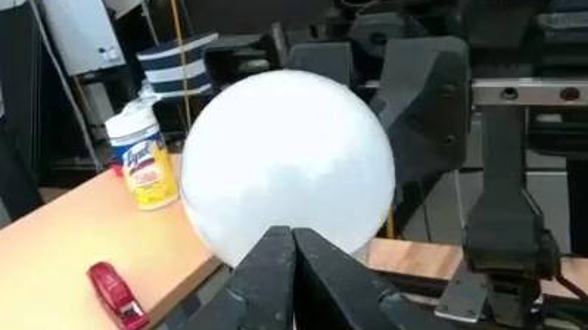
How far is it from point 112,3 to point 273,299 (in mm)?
3108

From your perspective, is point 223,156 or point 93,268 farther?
point 93,268

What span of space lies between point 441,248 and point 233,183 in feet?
2.093

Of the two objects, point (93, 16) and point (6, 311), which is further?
point (93, 16)

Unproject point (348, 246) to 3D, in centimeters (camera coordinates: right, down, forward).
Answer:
(1.3, 2.1, 12.4)

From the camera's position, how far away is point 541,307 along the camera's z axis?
21.04 inches

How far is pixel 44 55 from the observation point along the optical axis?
2919 millimetres

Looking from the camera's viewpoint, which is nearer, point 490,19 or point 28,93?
point 490,19

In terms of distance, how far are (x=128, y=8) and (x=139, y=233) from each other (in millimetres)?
2275

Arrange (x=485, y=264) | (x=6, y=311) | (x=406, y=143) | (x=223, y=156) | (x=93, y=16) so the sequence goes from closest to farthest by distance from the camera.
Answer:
(x=223, y=156) < (x=406, y=143) < (x=485, y=264) < (x=6, y=311) < (x=93, y=16)

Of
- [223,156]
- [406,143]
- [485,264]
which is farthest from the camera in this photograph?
[485,264]

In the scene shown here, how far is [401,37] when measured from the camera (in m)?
0.198

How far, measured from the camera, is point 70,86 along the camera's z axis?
10.067 feet

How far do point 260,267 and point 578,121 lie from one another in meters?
0.179

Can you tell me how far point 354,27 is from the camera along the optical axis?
205 mm

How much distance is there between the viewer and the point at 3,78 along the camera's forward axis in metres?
2.975

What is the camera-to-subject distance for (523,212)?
0.508m

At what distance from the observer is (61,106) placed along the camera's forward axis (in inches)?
123.65

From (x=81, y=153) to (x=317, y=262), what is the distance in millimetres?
3535

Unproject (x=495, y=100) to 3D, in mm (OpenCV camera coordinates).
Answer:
(85, -27, 213)

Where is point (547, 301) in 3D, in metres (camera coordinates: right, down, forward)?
(0.273, 0.148, 0.548)

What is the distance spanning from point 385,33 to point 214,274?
0.646m

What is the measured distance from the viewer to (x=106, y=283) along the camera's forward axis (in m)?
0.662
